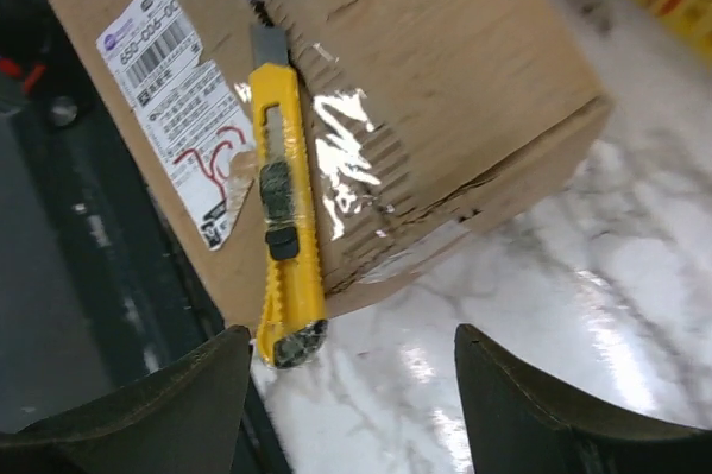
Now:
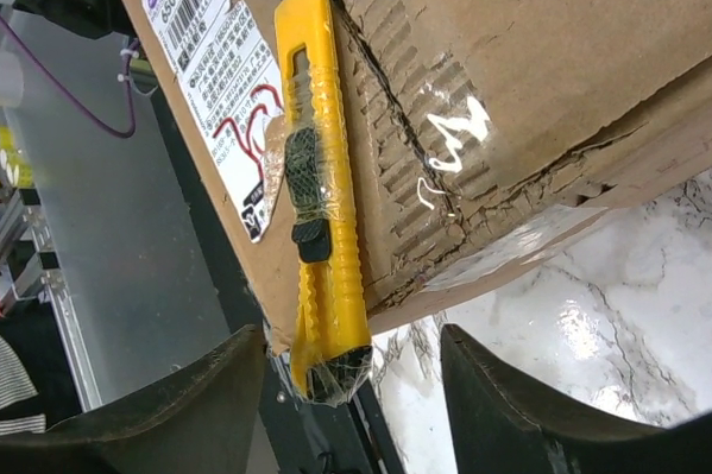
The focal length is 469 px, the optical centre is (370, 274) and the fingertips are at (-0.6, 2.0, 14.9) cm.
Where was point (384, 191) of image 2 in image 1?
[336, 209]
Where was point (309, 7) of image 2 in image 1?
[282, 77]
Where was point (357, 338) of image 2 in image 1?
[318, 313]
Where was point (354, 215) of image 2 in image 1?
[314, 225]
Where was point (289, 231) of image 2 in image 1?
[258, 237]
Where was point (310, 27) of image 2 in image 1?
[283, 91]
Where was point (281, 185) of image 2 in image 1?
[244, 204]
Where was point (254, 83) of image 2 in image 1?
[221, 125]
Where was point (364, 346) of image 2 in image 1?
[322, 319]
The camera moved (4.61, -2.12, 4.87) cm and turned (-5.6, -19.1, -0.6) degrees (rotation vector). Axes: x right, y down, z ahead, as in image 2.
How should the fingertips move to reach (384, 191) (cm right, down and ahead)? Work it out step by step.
In image 1: (336, 209)
Lens distortion: small
Without the rotation = (336, 209) rotated by (5.6, 19.1, 0.6) degrees = (497, 159)
Shift in x = 497 - 384 = 113 px
Pixels from centre = 497 - 370 = 127 px
Depth = (focal length * move right - pixels from centre * move ahead) / shift = (469 * 4.61 - 127 * 4.87) / 113 = (2162.09 - 618.49) / 113 = 1543.6 / 113 = 13.7 cm
Right of the camera = (x - centre x) * depth / focal length = (384 - 370) * 13.7 / 469 = 0.4 cm
Down from the camera = (y - centre y) * depth / focal length = (191 - 274) * 13.7 / 469 = -2.4 cm
Offset = (right, down, depth) - fingertips = (0.4, -2.4, 13.7) - (-0.6, 2.0, 14.9) = (1.0, -4.4, -1.2) cm
Between the fingers? no
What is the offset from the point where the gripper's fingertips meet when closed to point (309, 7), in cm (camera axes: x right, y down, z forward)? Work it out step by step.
In image 1: (282, 77)
Lens distortion: small
Without the rotation = (282, 77) rotated by (5.6, 19.1, 0.6) degrees = (442, 22)
Shift in x = 442 - 309 = 133 px
Pixels from centre = 442 - 370 = 72 px
Depth = (focal length * move right - pixels from centre * move ahead) / shift = (469 * 4.61 - 72 * 4.87) / 133 = (2162.09 - 350.64) / 133 = 1811.45 / 133 = 13.6 cm
Right of the camera = (x - centre x) * depth / focal length = (309 - 370) * 13.6 / 469 = -1.8 cm
Down from the camera = (y - centre y) * depth / focal length = (7 - 274) * 13.6 / 469 = -7.7 cm
Offset = (right, down, depth) - fingertips = (-1.8, -7.7, 13.6) - (-0.6, 2.0, 14.9) = (-1.2, -9.7, -1.3) cm
Between the fingers? no
